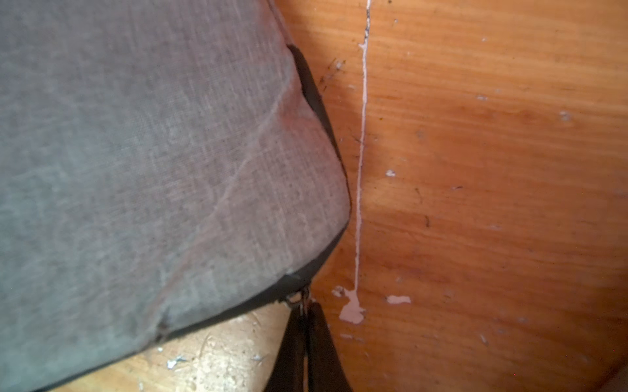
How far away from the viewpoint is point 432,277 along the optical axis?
0.320 ft

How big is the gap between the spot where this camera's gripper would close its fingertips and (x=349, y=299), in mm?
19

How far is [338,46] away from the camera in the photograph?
0.116 metres

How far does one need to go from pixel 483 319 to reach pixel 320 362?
0.077 metres

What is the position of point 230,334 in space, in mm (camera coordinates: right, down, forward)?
(-36, 59, 100)

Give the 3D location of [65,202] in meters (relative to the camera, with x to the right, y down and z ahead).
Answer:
(-0.076, 0.002, 0.069)

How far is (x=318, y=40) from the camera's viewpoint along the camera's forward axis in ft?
0.381

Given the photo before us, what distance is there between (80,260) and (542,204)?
0.594 feet

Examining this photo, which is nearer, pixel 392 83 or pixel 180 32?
pixel 180 32

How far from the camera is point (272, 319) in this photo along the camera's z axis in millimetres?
99

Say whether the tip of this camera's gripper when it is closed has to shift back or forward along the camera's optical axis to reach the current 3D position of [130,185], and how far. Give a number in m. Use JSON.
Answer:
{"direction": "back", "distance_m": 0.025}

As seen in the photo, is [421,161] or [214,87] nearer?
[214,87]

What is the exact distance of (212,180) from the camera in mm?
74

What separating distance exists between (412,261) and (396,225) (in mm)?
16

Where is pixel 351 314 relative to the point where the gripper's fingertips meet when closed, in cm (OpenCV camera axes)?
(1.8, -0.1, 0.3)

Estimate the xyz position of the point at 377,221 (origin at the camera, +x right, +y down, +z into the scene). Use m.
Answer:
(0.032, 0.012, 0.102)

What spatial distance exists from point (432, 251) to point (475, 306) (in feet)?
0.088

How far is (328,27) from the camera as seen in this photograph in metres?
0.118

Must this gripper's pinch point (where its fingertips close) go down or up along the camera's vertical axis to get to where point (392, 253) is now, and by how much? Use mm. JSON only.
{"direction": "up", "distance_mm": 25}

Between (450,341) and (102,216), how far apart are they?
0.451ft

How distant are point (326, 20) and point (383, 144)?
0.071 m

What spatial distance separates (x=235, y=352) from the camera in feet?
0.324

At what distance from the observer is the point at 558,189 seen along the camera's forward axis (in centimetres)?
9.9

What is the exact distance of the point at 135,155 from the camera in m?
0.072

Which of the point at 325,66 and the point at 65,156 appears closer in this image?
the point at 65,156
